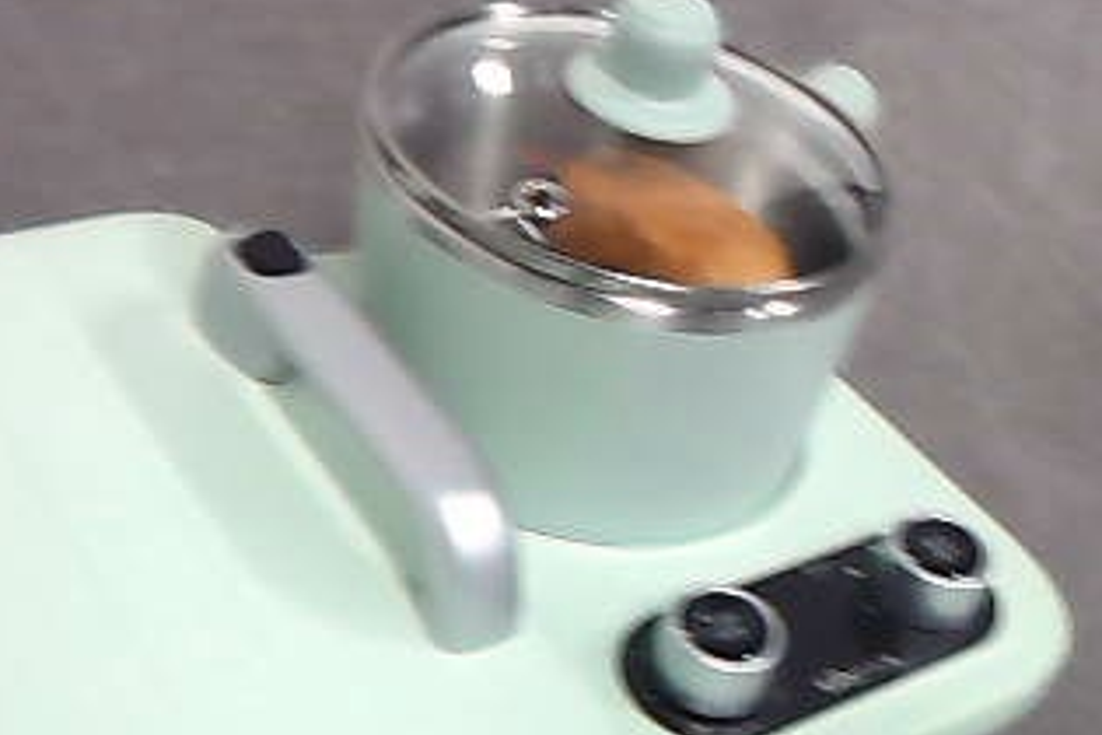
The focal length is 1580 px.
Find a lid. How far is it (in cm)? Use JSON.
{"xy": [631, 162], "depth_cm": 46.8}
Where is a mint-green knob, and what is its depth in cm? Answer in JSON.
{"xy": [648, 82], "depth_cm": 44.3}
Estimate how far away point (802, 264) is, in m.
0.472
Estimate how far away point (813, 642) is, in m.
0.453
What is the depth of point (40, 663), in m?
0.355
